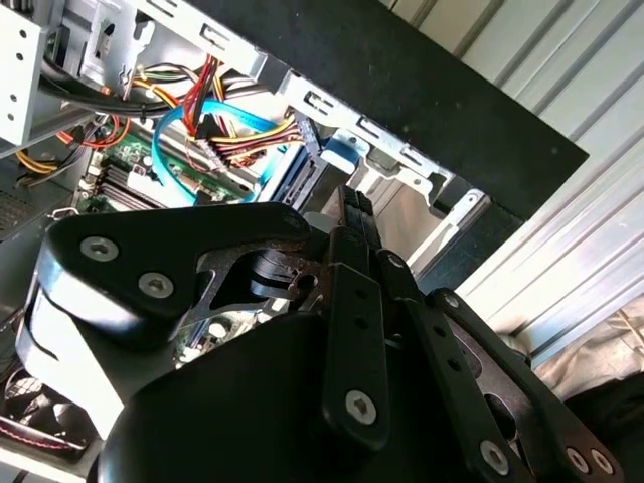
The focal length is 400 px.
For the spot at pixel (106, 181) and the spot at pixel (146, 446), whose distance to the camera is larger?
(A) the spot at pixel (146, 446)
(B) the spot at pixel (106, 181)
B
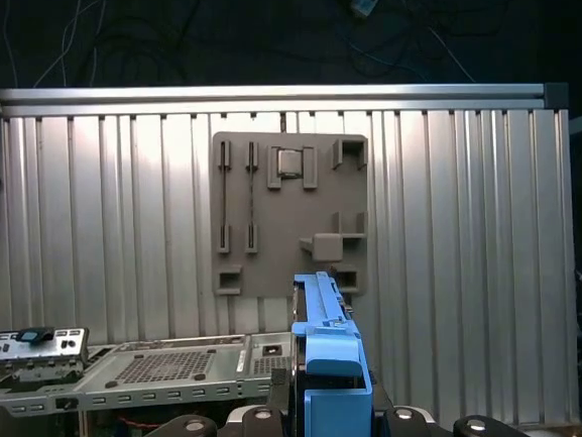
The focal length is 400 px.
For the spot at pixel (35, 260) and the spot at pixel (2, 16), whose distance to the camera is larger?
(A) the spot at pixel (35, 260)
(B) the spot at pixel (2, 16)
B
